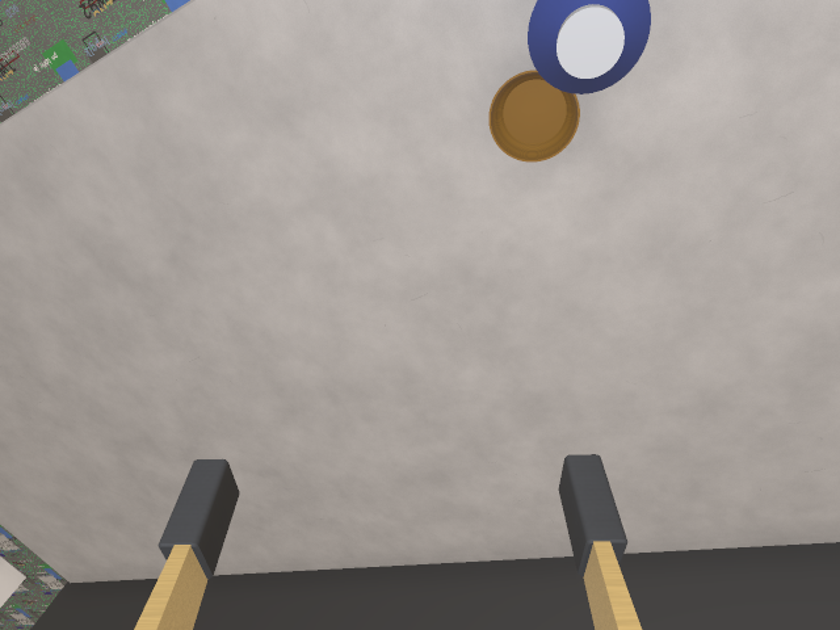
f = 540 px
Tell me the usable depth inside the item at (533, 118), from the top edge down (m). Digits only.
0.015

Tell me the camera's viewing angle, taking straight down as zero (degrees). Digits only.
37

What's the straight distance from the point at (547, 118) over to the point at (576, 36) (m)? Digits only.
0.146

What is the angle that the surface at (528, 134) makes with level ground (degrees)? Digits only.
0

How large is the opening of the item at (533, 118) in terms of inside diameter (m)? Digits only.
0.060

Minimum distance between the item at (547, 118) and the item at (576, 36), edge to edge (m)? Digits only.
0.006

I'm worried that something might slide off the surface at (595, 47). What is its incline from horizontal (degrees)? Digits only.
0

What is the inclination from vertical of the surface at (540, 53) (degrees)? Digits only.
34

